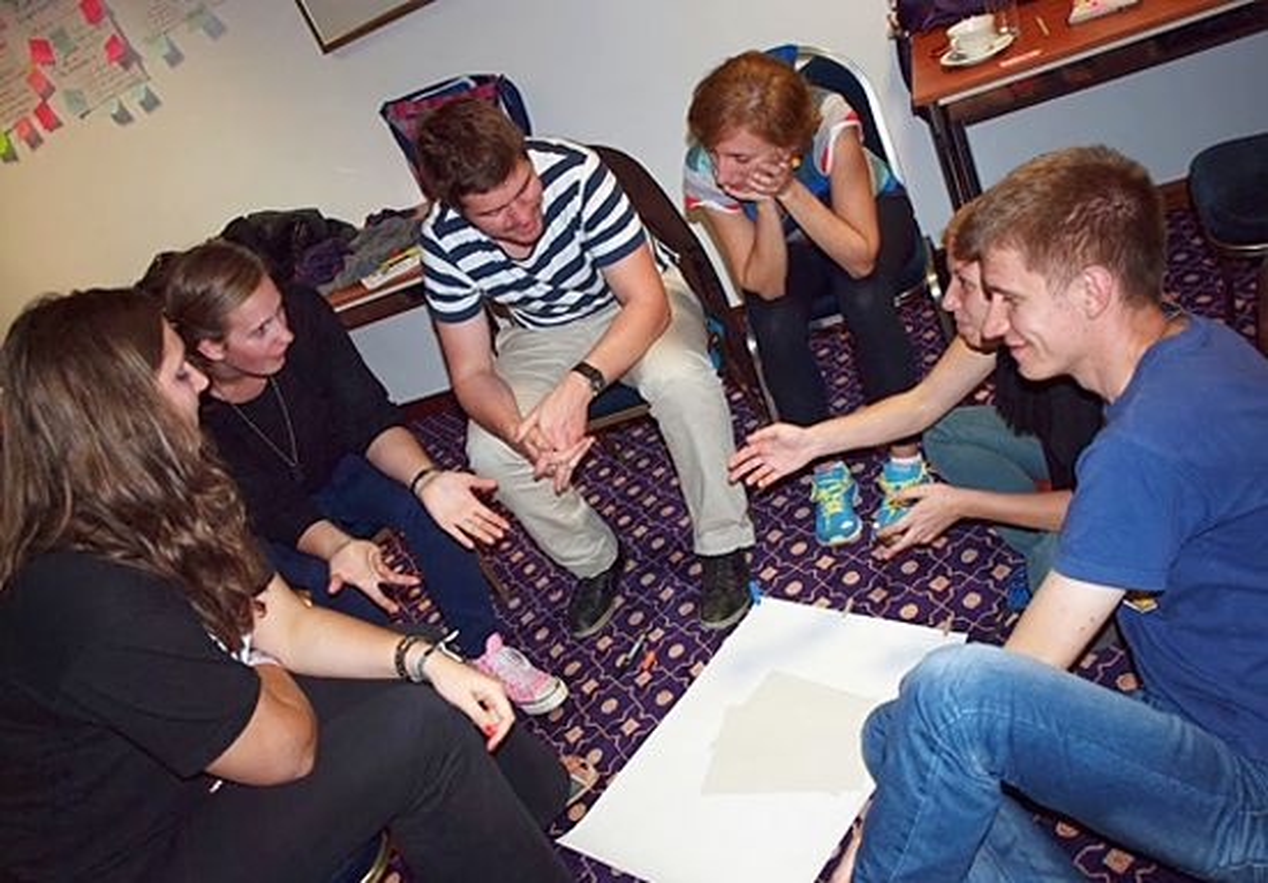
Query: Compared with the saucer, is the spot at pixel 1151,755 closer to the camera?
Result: yes
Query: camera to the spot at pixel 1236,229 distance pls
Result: 2.23 m or so.
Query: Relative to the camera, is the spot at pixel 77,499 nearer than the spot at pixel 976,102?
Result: yes
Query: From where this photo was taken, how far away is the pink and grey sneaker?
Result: I'd say 2.46 m.
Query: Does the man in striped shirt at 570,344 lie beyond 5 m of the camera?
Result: no
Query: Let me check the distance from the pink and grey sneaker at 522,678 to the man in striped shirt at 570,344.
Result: Somewhere around 0.69 m.
